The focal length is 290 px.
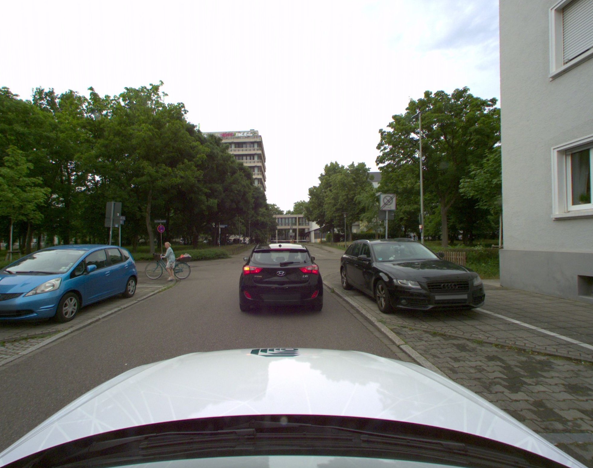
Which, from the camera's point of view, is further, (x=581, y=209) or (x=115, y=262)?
(x=115, y=262)

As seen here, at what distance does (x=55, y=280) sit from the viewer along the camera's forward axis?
17.3 ft

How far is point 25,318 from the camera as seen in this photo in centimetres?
479

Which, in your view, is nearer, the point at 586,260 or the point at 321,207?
the point at 586,260

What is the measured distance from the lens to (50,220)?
24.2m

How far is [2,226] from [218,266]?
101ft

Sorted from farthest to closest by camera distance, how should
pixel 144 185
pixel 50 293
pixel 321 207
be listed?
pixel 321 207 > pixel 144 185 > pixel 50 293

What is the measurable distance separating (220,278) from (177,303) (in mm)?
4767

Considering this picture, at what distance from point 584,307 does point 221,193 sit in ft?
85.2

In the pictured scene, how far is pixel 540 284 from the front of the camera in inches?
289

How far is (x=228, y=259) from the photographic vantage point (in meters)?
24.1

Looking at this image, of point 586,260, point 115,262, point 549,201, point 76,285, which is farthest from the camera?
point 115,262

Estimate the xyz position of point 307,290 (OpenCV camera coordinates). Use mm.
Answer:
(166, 1098, 5740)

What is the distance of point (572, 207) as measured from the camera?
6.91m

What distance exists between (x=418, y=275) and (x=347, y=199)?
38.1 metres

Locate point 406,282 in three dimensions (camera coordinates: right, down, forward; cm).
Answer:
(193, 86, 541)

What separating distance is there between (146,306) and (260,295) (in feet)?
10.9

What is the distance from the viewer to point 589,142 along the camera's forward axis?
651 centimetres

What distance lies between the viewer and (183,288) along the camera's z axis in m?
9.47

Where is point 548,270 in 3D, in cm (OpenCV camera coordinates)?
(562, 82, 714)

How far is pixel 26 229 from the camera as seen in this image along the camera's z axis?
95.0 ft

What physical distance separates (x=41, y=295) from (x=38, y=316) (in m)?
0.38

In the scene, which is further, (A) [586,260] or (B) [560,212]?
(B) [560,212]
